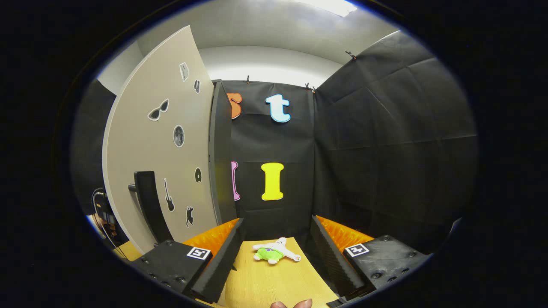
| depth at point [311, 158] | 105.8 cm |
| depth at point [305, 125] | 105.3 cm |
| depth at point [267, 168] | 96.2 cm |
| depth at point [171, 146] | 19.3 cm |
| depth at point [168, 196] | 16.6 cm |
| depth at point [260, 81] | 95.8 cm |
